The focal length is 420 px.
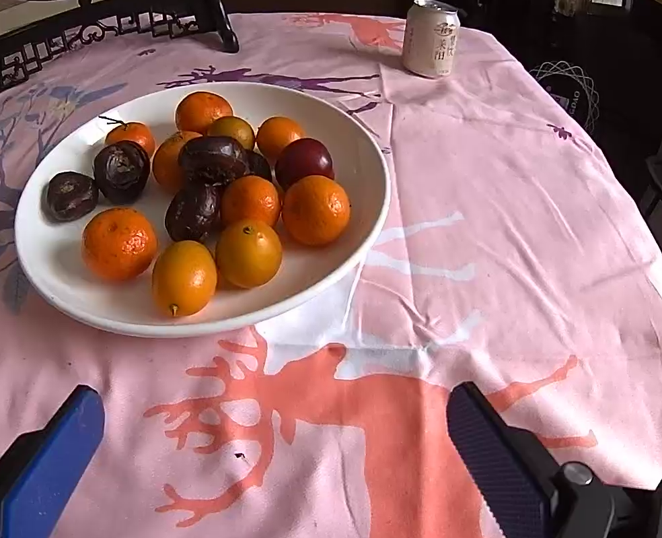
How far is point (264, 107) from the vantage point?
0.336 m

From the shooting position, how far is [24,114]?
0.375 m

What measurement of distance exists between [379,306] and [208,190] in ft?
0.394

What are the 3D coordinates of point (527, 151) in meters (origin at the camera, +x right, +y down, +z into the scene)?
(0.191, -0.110, 0.353)

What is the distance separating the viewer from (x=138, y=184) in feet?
0.860

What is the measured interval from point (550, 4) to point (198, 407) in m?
2.714

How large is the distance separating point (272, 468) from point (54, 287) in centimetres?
15.2

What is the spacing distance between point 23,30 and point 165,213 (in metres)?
0.431

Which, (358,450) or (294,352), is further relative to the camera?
(294,352)

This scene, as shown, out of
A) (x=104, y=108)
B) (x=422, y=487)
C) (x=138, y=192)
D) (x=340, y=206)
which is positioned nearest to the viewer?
(x=422, y=487)

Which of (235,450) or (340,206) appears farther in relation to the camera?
(340,206)

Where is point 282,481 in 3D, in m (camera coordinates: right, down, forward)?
(-0.020, 0.097, 0.170)

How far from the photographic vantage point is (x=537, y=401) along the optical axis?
7.62 inches

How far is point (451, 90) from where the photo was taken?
412 millimetres

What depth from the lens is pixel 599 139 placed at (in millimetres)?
1126

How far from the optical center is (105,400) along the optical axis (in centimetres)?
18.4

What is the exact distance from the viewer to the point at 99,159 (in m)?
0.250
